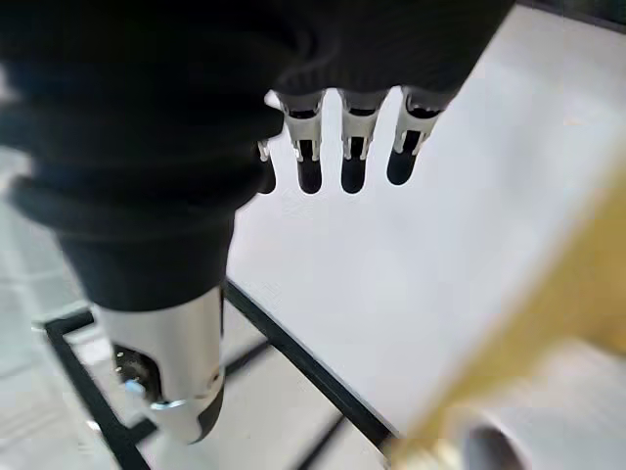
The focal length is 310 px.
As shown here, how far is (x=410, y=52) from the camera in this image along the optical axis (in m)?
0.061

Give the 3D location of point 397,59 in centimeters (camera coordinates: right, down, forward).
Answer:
(2.0, -3.9, 6.2)

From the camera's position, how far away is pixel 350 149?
159 millimetres

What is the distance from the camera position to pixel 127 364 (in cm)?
6.3

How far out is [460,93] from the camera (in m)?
0.302

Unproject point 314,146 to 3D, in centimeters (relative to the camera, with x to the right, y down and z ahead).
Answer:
(0.7, -5.3, 15.5)

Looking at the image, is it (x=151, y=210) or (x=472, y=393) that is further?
(x=472, y=393)

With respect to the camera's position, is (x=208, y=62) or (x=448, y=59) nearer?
(x=208, y=62)

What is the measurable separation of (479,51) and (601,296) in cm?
26.9

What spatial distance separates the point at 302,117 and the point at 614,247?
0.858 ft

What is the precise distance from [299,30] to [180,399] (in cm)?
7.7

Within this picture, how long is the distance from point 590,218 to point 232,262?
0.543 metres

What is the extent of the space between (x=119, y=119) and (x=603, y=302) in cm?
32.7

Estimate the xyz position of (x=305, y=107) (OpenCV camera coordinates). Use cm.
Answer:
(0.2, -5.4, 11.5)

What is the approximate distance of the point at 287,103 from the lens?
0.362 ft

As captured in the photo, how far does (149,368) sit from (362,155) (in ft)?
0.467

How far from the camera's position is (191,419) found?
0.072 metres

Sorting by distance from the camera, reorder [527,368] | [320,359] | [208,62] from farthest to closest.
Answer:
[320,359] → [527,368] → [208,62]

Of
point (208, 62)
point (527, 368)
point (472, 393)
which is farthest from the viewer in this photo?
point (472, 393)

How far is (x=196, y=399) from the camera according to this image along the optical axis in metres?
0.070

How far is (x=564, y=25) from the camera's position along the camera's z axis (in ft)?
0.781

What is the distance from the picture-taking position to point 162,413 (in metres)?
0.069

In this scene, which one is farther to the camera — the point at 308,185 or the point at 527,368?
the point at 527,368
